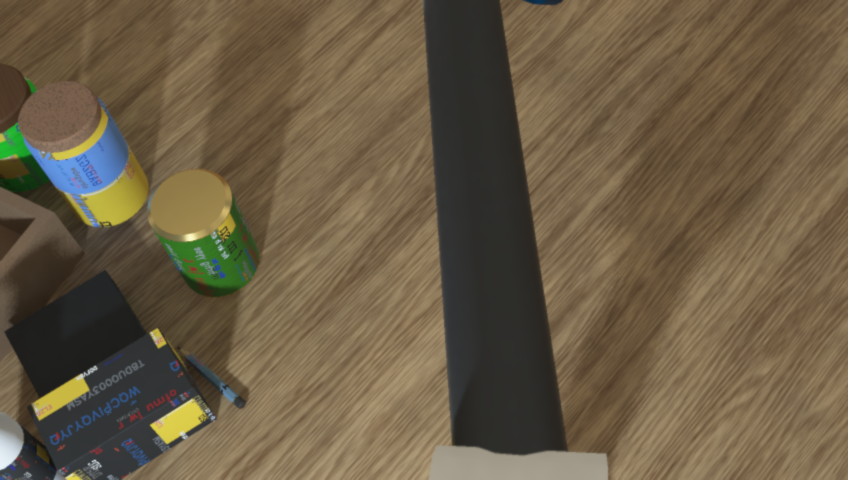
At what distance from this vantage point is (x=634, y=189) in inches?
39.16

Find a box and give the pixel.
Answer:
[121, 412]

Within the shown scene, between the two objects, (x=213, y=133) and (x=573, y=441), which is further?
(x=213, y=133)

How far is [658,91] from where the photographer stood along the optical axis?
1.050 m

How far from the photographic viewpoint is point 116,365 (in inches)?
34.38

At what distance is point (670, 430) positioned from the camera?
0.873 meters

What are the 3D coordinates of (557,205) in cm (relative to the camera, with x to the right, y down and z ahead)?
(12.6, -3.2, 99.4)

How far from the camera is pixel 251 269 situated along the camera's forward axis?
3.192 ft

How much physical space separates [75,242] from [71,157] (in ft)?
0.343

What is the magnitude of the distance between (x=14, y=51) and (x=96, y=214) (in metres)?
0.279

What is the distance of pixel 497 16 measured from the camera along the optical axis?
629 mm

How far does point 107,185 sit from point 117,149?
36mm

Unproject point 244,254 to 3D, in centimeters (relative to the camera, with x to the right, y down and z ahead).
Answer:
(-16.1, 1.3, 95.0)

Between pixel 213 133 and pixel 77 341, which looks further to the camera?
pixel 213 133

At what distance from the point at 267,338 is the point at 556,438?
1.836 feet

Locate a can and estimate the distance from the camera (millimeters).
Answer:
(204, 232), 888 millimeters

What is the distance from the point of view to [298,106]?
108.5 centimetres

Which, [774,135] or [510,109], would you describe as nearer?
[510,109]

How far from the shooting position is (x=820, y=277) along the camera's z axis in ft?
3.050
